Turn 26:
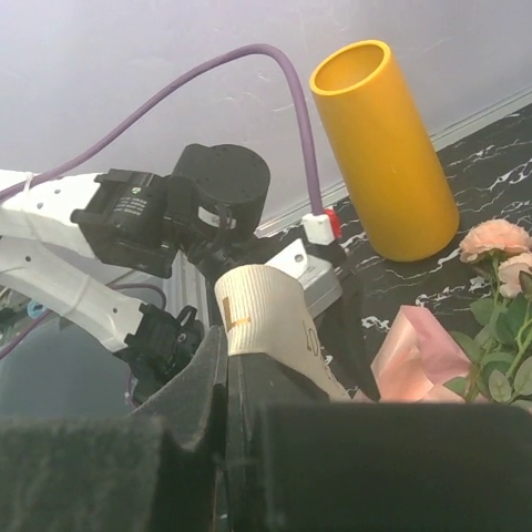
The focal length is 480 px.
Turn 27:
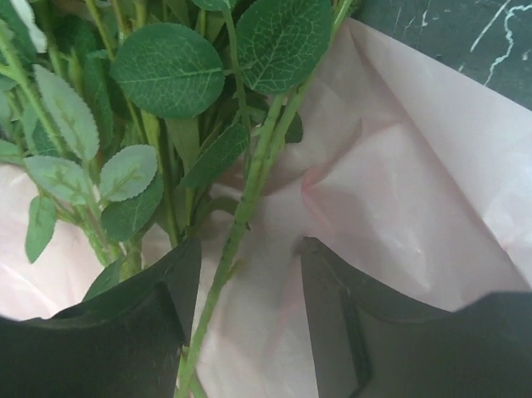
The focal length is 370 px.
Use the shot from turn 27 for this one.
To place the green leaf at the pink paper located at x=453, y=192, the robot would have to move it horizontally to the right in the image.
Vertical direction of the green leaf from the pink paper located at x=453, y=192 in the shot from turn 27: up
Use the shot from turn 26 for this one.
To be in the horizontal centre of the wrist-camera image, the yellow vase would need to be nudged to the left.
